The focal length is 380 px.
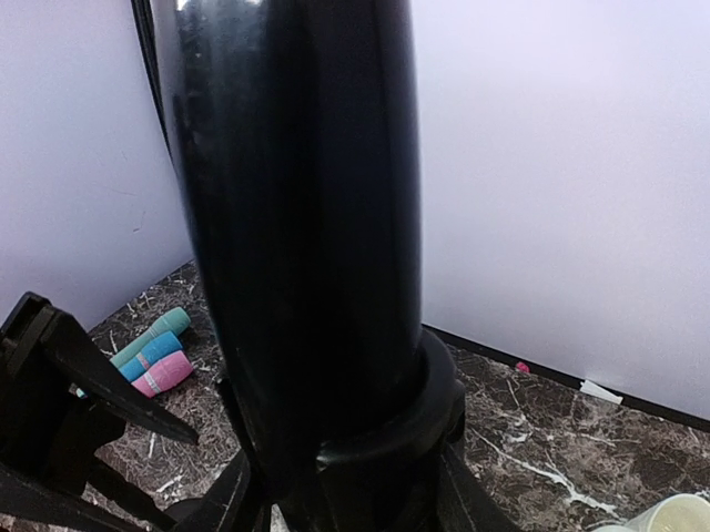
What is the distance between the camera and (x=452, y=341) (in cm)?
53.1

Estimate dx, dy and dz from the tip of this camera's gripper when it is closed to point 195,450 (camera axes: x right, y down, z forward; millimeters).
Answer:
(-189, 180, 324)

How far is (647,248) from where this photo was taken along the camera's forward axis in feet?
1.027

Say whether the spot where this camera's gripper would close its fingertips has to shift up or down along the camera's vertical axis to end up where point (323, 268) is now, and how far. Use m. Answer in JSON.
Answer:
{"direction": "up", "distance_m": 0.052}

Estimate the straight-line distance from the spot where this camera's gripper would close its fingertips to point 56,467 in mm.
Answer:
154

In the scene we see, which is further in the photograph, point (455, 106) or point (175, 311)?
point (175, 311)

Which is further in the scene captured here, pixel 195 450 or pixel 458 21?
pixel 195 450

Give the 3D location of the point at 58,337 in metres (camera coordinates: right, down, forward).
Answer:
(-0.125, 0.031, 0.132)

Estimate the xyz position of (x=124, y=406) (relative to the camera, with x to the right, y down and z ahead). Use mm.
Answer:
(-91, 57, 132)

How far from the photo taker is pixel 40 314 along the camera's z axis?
5.45 inches

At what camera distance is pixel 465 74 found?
0.352 m

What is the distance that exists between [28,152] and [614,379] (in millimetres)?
1011

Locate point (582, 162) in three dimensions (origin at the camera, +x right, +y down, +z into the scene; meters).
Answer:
(0.240, -0.105, 0.322)

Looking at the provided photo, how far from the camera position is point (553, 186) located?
1.166 ft

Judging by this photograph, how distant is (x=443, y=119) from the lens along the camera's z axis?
0.396 m

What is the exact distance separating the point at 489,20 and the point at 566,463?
18.74 inches

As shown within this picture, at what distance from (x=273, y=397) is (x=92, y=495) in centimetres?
51.3

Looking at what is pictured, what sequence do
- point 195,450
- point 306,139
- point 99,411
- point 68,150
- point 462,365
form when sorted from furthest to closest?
point 68,150, point 462,365, point 195,450, point 99,411, point 306,139

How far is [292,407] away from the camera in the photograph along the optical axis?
5.7 centimetres

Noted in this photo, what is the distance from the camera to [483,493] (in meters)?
0.064

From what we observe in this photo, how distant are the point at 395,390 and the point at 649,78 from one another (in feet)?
1.214

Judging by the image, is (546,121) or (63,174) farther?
(63,174)

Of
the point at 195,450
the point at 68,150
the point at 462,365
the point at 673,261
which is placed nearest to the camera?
the point at 673,261

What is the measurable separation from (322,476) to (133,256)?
32.79 inches

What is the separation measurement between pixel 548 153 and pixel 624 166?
0.266ft

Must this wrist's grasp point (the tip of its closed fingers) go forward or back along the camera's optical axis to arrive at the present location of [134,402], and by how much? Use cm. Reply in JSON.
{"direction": "forward", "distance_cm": 3.9}

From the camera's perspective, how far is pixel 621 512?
26.8 centimetres
